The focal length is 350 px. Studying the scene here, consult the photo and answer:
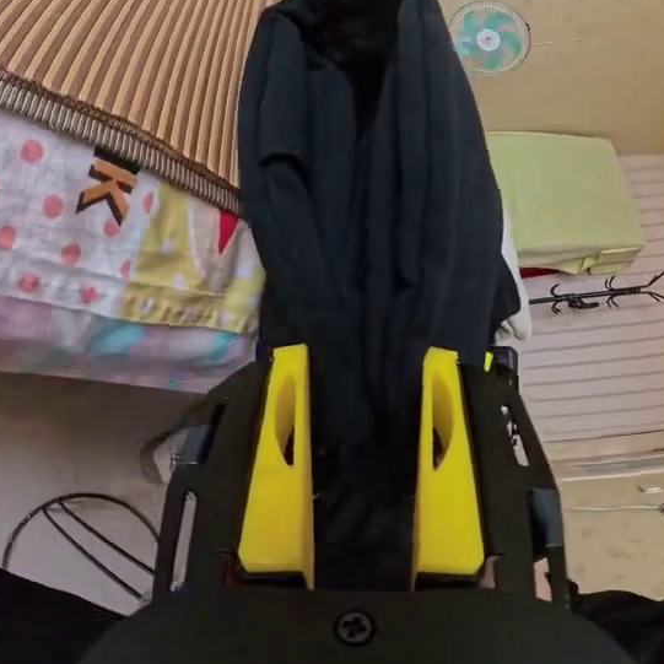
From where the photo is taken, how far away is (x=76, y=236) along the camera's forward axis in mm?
169

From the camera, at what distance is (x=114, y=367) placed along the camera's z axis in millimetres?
246

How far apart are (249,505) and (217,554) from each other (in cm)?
1.3

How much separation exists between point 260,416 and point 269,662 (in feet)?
0.201

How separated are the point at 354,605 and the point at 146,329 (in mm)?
232

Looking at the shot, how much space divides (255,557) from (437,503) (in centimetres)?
4.0

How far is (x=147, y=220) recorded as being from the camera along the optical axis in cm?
20.4

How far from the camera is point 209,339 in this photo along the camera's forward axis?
27.6cm

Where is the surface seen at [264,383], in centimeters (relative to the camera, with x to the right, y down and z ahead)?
(-2.1, 1.5, 10.3)

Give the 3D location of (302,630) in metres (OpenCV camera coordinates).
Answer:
(-0.006, 0.047, 0.043)

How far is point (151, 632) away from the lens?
0.041 meters

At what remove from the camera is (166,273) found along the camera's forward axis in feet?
0.724

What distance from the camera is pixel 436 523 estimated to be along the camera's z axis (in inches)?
2.50

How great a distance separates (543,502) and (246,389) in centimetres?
8.5

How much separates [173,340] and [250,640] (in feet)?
0.786

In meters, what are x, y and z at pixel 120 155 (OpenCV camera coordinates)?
(-0.127, -0.105, 0.172)

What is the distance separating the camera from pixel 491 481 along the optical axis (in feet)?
0.229

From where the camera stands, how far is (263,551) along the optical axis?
6.1 cm
